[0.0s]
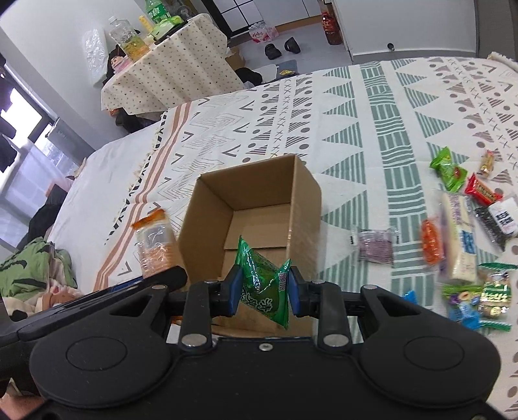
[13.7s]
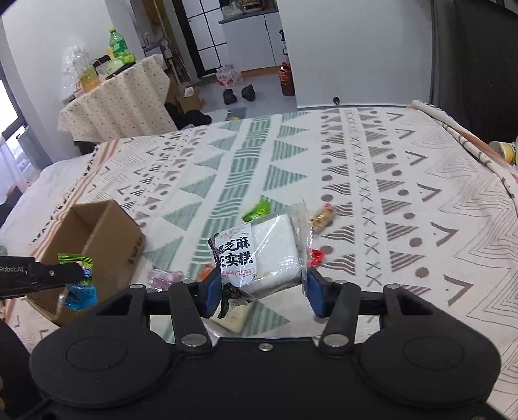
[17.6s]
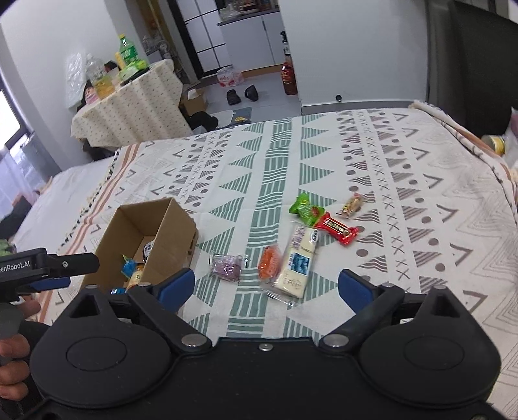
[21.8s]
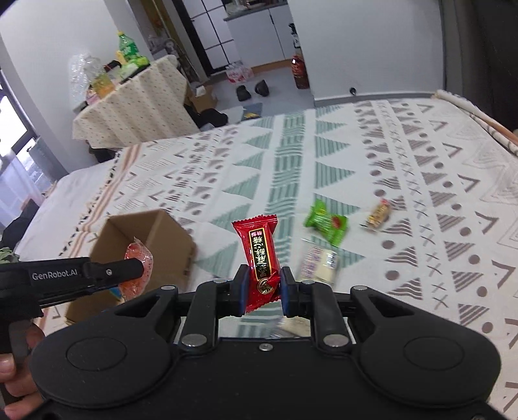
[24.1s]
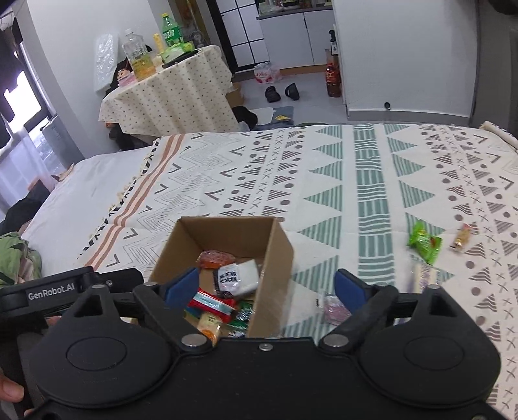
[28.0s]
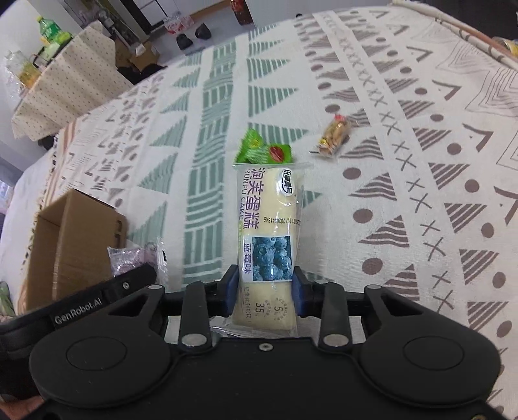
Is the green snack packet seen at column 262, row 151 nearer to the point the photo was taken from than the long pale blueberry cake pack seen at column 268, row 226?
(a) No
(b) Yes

(a)

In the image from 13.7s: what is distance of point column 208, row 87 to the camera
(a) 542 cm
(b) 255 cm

(b)

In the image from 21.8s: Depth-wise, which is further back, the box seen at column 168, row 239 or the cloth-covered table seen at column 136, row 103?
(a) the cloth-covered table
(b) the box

(a)

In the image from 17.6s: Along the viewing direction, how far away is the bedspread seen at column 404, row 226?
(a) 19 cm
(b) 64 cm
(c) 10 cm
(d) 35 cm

(d)

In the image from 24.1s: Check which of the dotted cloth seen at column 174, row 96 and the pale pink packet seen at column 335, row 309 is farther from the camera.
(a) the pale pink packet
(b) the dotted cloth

(b)

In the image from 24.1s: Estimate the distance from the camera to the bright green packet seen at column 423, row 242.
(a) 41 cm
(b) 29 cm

(b)

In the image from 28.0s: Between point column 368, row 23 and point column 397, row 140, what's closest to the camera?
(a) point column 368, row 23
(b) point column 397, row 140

(b)

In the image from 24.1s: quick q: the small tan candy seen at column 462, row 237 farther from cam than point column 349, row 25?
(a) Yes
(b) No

(b)

